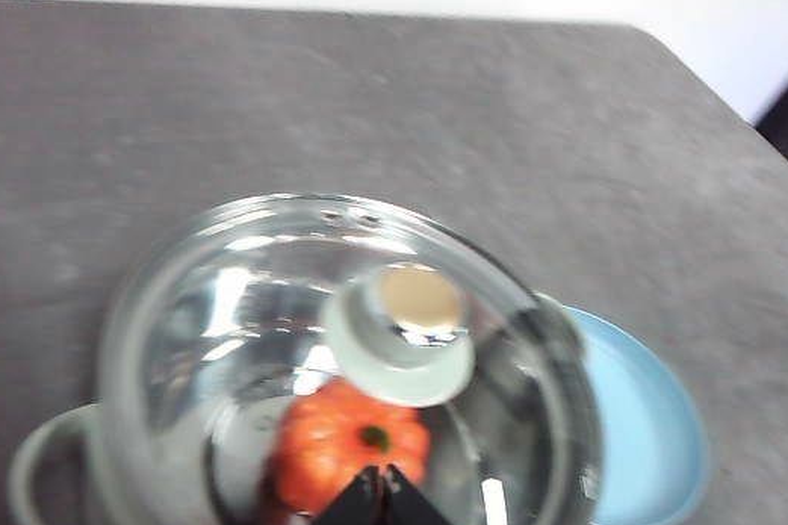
### how far ahead of the gripper tips is the lid located at <286, 294> along its axis
275 mm ahead.

### How much do the fingers need to go left or right to get in line with the lid located at <286, 294>?
My estimate is 55 mm to the left.

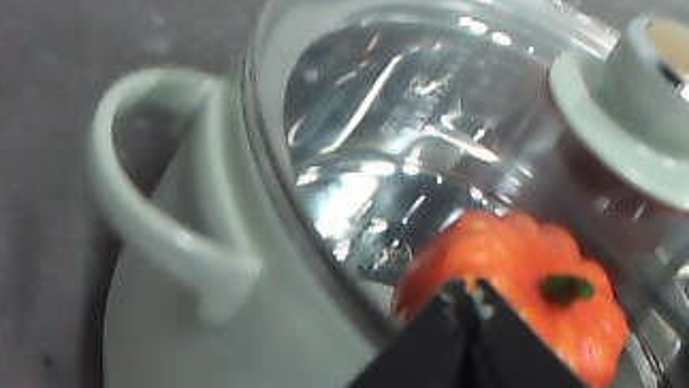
### how far ahead of the gripper tips is the lid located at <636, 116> along its axis
150 mm ahead.

### How much do the fingers need to go left or right to get in line with the lid?
My estimate is 50 mm to the right.

